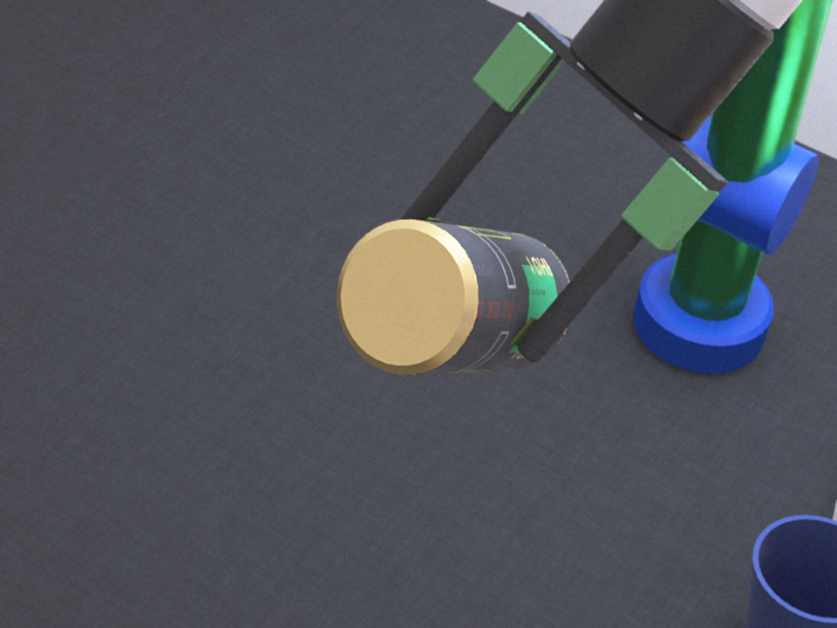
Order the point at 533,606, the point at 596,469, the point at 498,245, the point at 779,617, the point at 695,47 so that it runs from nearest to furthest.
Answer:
the point at 695,47 → the point at 498,245 → the point at 779,617 → the point at 533,606 → the point at 596,469

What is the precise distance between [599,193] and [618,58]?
63.2cm

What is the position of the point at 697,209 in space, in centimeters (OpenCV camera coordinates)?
(11.9, -4.4, 80.3)

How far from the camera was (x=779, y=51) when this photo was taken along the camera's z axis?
1.10m

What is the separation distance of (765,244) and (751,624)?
24.8cm

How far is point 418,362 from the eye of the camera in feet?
2.60

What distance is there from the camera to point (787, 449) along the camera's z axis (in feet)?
4.09

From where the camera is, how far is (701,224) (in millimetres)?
1229

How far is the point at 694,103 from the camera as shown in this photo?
0.79 meters

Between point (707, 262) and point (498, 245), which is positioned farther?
point (707, 262)

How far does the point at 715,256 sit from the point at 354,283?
0.49 meters

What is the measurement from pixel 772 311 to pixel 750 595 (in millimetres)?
266

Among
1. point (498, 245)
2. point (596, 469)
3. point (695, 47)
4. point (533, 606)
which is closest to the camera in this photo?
point (695, 47)

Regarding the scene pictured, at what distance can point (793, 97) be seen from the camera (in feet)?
3.73

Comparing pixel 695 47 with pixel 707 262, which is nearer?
pixel 695 47

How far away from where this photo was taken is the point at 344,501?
1.18 meters

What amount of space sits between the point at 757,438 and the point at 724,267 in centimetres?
11.6

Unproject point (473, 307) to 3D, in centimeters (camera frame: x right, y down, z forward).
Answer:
(2.3, -0.3, 78.5)

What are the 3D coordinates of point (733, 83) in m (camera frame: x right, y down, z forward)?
(0.134, -0.098, 0.798)

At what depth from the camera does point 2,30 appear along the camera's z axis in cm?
148.5

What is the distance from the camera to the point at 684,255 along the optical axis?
125.8 cm

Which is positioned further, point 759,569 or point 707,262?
point 707,262
